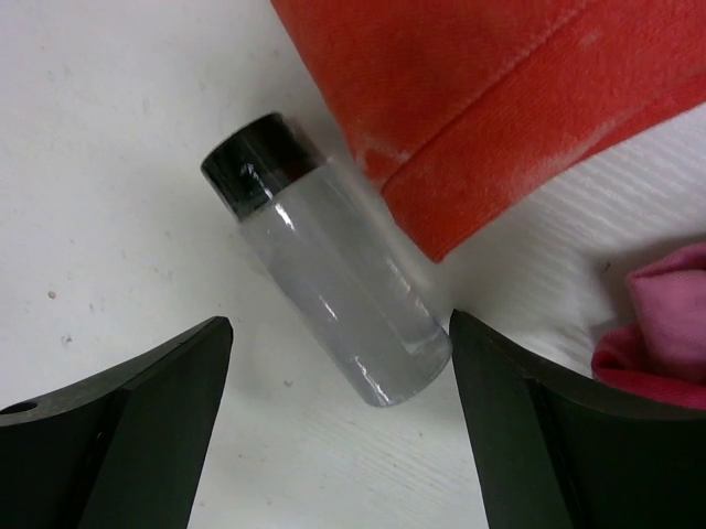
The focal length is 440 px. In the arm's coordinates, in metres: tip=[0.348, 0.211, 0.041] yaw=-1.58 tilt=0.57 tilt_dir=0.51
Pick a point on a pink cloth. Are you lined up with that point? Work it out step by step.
Pink cloth: pixel (662, 331)
Where the gripper would land: (339, 324)
Error right in the picture ~ 0.090 m
Error up in the picture ~ 0.017 m
Picture right, in the arm's axes = (cos(yaw), sin(yaw)) = (cos(-1.58), sin(-1.58)) = (-0.009, -1.000)
Picture up, in the arm's axes = (-sin(yaw), cos(yaw)) = (1.000, -0.009)
Move = error right * picture right + error up * picture up = 0.090 * (-0.009, -1.000) + 0.017 * (1.000, -0.009) = (0.016, -0.090) m
Target = tip + move = (0.348, 0.211) + (0.016, -0.090) = (0.364, 0.121) m
Distance to move = sqrt(0.016**2 + (-0.090)**2) = 0.091 m
Lined up (within 0.02 m)? 0.091 >= 0.02, so no
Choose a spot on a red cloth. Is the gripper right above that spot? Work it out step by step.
Red cloth: pixel (474, 99)
Where the gripper would land: (339, 324)
Error right in the picture ~ 0.041 m
Error up in the picture ~ 0.071 m
Picture right, in the arm's axes = (cos(yaw), sin(yaw)) = (cos(-1.58), sin(-1.58)) = (-0.009, -1.000)
Picture up, in the arm's axes = (-sin(yaw), cos(yaw)) = (1.000, -0.009)
Move = error right * picture right + error up * picture up = 0.041 * (-0.009, -1.000) + 0.071 * (1.000, -0.009) = (0.071, -0.042) m
Target = tip + move = (0.348, 0.211) + (0.071, -0.042) = (0.419, 0.169) m
Distance to move = sqrt(0.071**2 + (-0.042)**2) = 0.082 m
Lined up (within 0.02 m)? 0.082 >= 0.02, so no
